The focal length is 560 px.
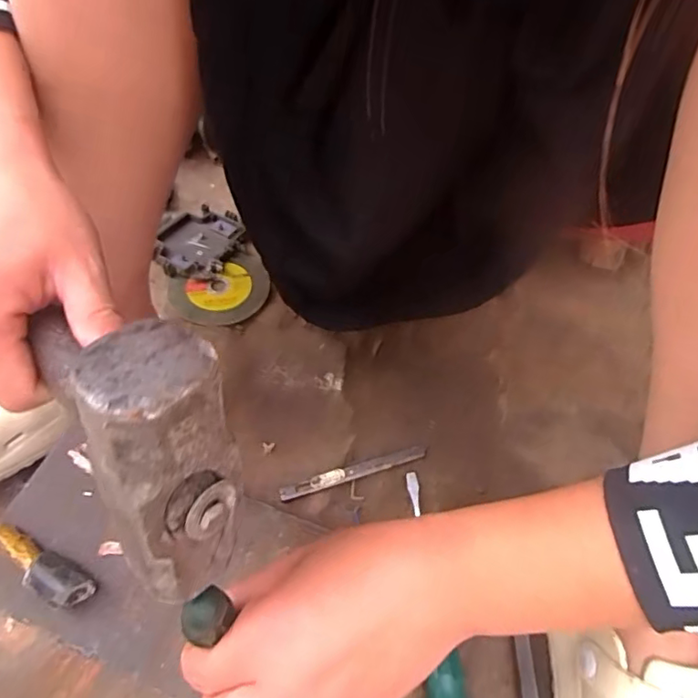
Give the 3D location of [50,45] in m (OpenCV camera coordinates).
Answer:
(-0.145, -0.148, 0.263)

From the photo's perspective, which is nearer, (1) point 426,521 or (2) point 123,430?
(2) point 123,430

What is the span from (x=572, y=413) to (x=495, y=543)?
11.98 inches

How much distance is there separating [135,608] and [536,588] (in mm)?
245

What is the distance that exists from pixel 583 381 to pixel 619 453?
0.076 m

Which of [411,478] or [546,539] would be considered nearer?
[546,539]

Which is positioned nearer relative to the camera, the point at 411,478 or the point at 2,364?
the point at 2,364

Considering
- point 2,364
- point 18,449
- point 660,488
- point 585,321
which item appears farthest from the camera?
point 585,321

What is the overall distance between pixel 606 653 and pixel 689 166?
0.265 m

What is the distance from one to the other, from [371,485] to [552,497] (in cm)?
24.5

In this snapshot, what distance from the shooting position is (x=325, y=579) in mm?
243

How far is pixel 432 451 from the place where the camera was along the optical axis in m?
0.481

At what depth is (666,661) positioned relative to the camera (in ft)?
1.017

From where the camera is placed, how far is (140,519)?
0.181 m

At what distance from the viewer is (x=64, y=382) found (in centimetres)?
22.7

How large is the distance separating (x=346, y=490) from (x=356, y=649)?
0.753 ft

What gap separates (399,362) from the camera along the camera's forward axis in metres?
0.543

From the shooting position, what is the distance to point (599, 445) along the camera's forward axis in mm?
481

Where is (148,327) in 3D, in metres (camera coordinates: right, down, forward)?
(-0.067, -0.008, 0.186)

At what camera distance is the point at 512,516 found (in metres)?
0.240

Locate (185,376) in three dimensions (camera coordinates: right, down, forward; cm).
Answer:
(-4.9, 0.8, 16.9)

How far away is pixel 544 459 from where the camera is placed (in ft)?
1.567

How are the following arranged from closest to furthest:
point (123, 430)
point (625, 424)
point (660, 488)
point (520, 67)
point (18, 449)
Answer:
point (123, 430) → point (660, 488) → point (520, 67) → point (18, 449) → point (625, 424)
